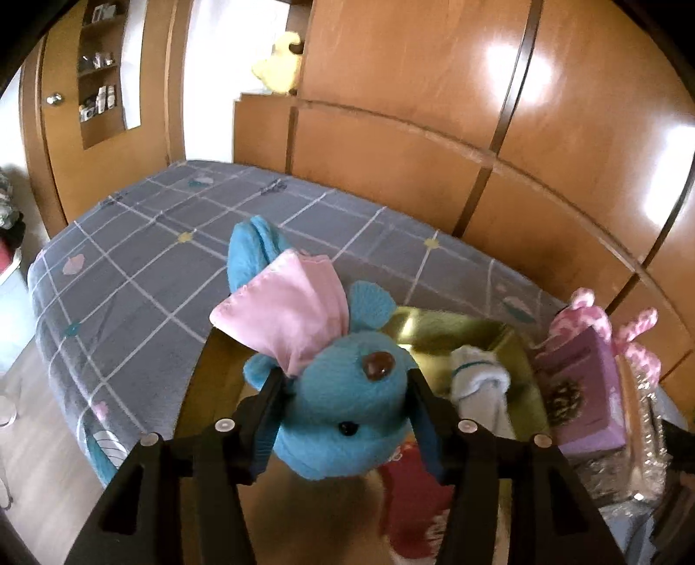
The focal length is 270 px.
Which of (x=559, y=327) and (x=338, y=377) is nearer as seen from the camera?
(x=338, y=377)

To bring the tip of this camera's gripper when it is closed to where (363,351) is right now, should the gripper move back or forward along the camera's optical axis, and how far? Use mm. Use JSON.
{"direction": "back", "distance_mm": 24}

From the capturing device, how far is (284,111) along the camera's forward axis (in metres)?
0.453

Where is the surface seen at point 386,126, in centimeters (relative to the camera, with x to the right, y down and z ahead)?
(7.4, -31.4, 39.3)

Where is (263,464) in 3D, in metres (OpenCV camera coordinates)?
(-0.026, 0.051, 0.071)

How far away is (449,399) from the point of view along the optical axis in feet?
0.746

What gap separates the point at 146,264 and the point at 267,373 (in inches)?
11.86

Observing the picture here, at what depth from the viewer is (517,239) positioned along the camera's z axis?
40.2cm

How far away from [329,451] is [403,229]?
382 mm

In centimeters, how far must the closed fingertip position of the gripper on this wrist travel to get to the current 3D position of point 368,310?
3.5

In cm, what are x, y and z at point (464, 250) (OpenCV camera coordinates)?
(19.9, -8.8, 40.7)

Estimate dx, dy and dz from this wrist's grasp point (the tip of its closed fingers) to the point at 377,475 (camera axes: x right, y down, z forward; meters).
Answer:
(0.025, 0.097, 0.043)

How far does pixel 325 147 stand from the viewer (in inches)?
18.58

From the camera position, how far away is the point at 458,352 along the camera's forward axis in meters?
0.231

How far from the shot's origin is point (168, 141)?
1.174 metres

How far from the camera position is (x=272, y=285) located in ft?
0.409

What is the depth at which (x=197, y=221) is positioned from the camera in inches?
14.31

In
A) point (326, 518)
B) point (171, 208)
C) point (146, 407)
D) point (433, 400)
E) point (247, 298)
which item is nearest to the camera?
point (433, 400)

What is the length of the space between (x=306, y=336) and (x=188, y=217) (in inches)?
14.94

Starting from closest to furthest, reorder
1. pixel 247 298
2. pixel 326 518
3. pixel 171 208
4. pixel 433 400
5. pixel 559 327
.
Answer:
pixel 433 400 < pixel 247 298 < pixel 326 518 < pixel 559 327 < pixel 171 208

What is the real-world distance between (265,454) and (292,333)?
5.8 cm

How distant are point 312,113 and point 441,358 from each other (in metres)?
0.497

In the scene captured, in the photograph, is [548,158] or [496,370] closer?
[496,370]

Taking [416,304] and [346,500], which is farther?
[416,304]

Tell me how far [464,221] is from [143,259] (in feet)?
1.737

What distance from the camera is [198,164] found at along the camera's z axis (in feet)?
1.749

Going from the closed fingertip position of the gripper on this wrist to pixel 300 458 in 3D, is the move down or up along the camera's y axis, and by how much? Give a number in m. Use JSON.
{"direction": "down", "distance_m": 0.032}
